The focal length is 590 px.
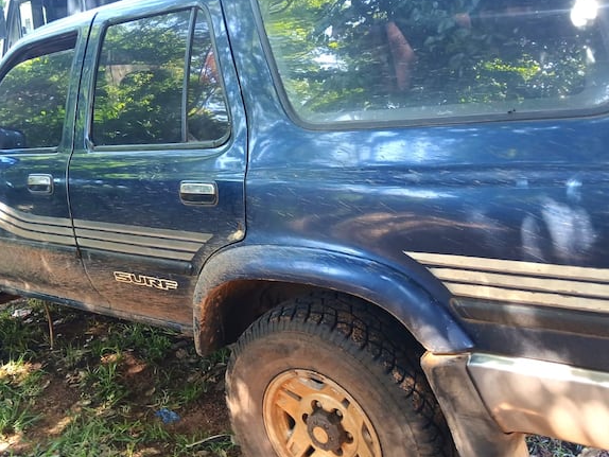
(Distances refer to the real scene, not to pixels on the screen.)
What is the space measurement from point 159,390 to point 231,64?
1.94 metres

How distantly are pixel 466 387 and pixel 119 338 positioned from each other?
268 cm

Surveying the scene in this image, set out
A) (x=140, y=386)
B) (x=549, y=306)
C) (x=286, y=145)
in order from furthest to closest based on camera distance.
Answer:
(x=140, y=386)
(x=286, y=145)
(x=549, y=306)

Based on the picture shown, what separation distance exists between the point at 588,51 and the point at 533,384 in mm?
872

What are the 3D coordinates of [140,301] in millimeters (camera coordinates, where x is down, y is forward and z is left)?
(312, 2514, 702)

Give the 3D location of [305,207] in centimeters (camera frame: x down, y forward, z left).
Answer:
(-7, 188, 0)

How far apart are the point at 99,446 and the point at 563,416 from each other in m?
2.07

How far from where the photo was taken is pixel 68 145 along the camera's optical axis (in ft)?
8.47

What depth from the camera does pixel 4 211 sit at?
278 centimetres

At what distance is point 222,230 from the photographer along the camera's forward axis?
2094 millimetres

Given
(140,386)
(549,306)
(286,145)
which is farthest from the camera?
(140,386)

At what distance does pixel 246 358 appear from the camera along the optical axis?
7.10 ft

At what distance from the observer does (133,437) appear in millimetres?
2807

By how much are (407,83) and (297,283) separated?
75 cm

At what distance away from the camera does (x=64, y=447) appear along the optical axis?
8.97 ft

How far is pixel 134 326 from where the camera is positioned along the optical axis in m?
3.91

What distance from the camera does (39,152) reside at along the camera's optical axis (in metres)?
2.68

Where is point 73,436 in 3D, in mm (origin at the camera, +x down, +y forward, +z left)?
(992, 2823, 1103)

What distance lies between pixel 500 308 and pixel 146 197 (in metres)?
1.36

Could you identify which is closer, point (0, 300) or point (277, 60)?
point (277, 60)

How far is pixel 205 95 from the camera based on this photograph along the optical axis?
221 cm

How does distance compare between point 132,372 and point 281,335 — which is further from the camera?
point 132,372

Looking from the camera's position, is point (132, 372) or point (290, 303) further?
point (132, 372)
